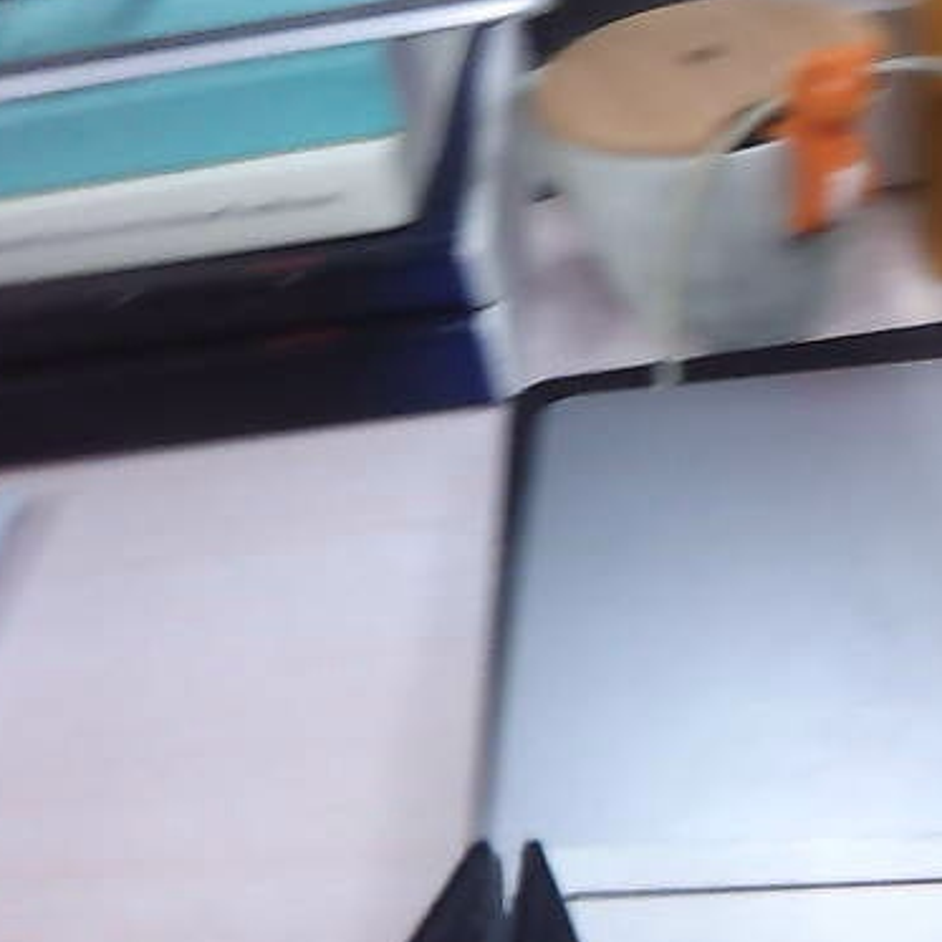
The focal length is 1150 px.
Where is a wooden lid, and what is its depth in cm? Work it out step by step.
Position in the image: (662, 79)
Opposite edges: (544, 124), (862, 17)
Size in pixels = √((862 − 544)² + (124 − 17)²) = 336 px
Physical size ≈ 10.1 cm
Depth = focal length × physical size / size in pixels = 1150 × 10.1 / 336 = 34.6 cm
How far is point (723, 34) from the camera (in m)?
0.350
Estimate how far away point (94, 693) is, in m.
0.282
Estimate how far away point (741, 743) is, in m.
0.215
